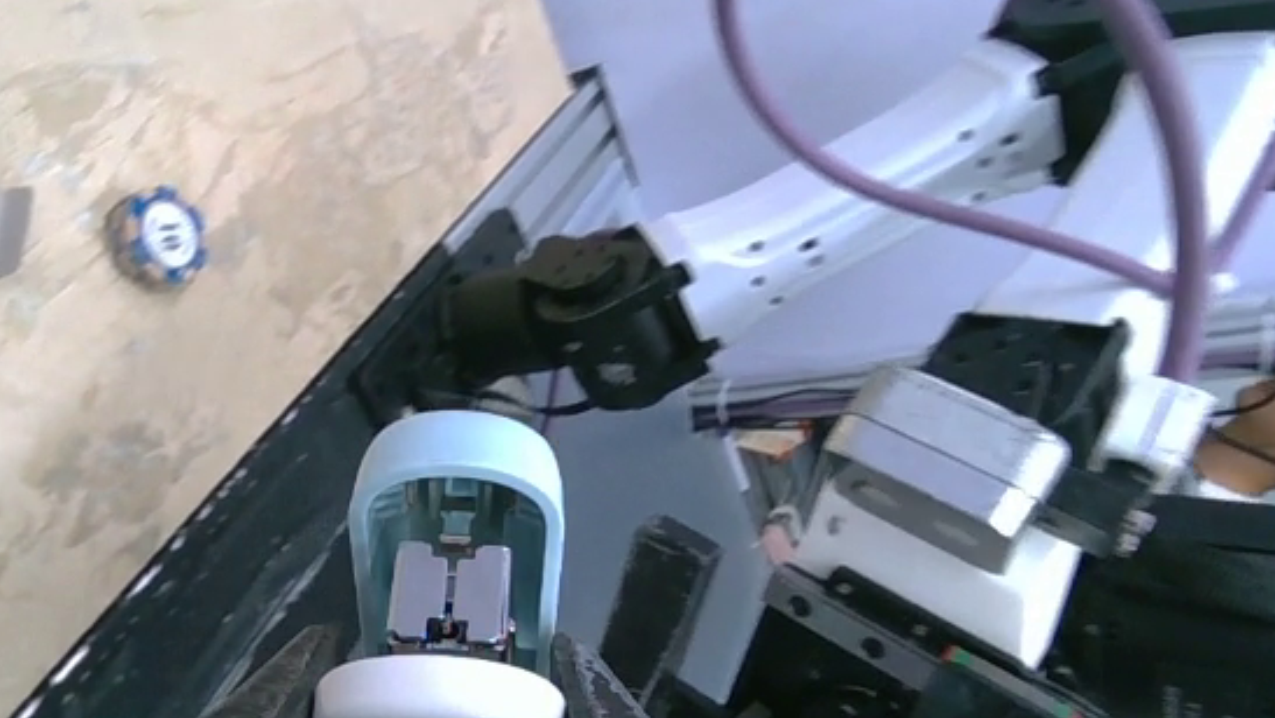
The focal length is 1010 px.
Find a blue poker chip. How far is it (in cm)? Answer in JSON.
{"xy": [159, 252], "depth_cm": 40.9}
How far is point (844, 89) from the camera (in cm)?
71.1
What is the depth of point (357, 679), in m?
0.107
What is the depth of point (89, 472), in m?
0.396
